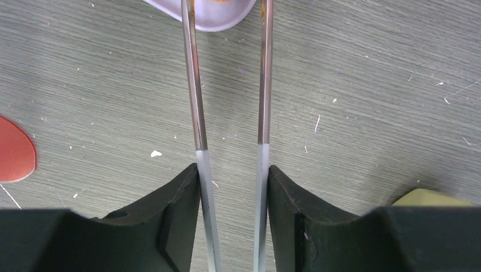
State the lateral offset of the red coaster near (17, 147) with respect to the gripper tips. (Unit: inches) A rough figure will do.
Looks like 8 in to the left.
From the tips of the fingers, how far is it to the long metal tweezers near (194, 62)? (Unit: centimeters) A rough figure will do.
Around 7 cm to the long metal tweezers near (194, 62).
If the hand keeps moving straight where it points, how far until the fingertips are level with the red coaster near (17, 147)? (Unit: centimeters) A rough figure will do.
6 cm or so.
